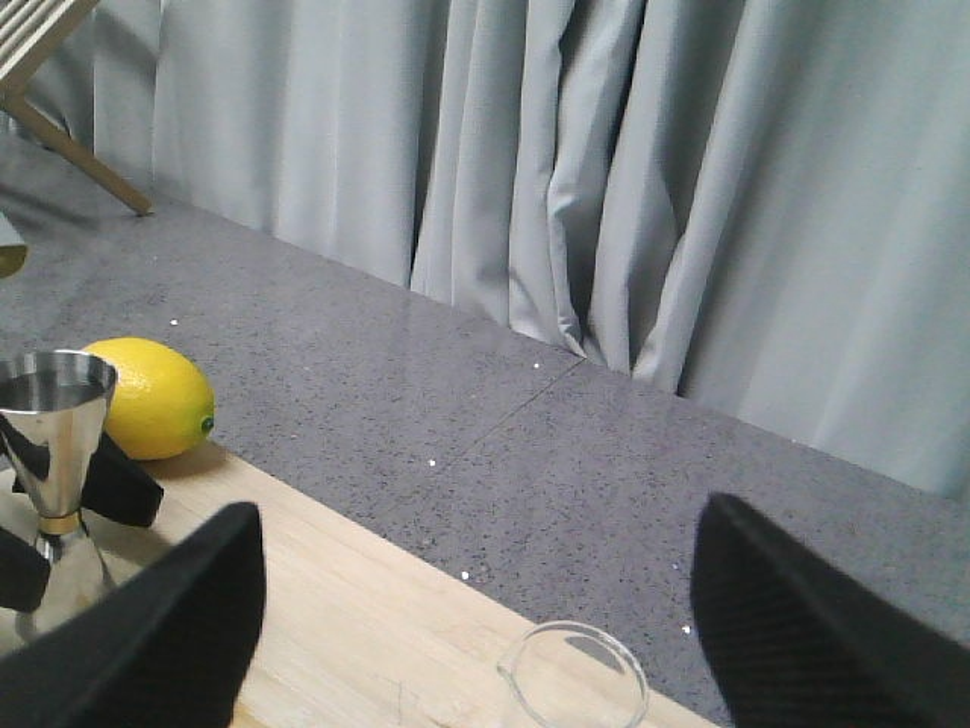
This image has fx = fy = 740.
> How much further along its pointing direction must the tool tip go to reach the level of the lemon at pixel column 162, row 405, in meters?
0.255 m
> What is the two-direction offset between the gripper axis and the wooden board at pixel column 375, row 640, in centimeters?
left by 5.0 cm, down by 16.8 cm
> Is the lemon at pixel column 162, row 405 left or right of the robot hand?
left
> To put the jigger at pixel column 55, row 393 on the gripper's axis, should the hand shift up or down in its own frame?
down
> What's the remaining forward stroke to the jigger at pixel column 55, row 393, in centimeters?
16.6 cm
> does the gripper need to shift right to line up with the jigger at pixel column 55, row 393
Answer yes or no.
no
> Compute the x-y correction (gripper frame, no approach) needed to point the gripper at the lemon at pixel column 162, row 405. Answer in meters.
left by 0.166 m, down by 0.093 m
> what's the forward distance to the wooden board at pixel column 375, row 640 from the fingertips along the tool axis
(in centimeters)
16.7 cm
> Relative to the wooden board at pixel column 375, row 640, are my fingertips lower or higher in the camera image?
higher
